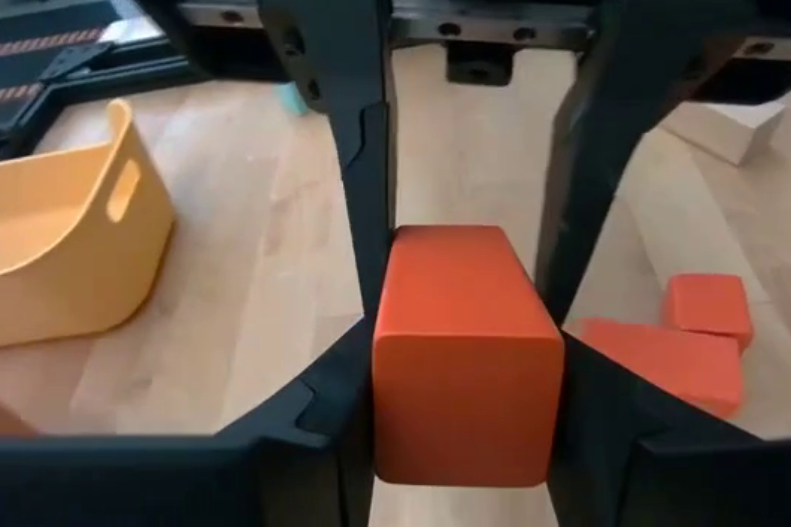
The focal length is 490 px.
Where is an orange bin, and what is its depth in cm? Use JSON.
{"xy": [49, 221], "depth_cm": 36.4}
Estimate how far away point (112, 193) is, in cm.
26.6
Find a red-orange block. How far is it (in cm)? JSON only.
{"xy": [467, 339], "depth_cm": 7.5}
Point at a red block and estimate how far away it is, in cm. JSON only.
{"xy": [706, 297], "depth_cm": 21.2}
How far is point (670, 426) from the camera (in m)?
0.060
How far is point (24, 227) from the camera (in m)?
0.364
